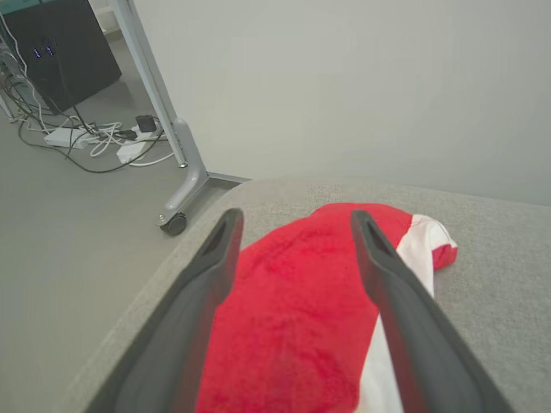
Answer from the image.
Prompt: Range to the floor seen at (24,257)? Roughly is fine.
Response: Roughly 84 centimetres.

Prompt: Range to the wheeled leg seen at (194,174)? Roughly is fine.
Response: Roughly 84 centimetres.

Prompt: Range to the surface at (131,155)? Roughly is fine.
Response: Roughly 110 centimetres.

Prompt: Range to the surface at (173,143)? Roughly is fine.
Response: Roughly 88 centimetres.

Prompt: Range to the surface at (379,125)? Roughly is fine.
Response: Roughly 52 centimetres.

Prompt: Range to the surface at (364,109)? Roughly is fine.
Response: Roughly 51 centimetres.

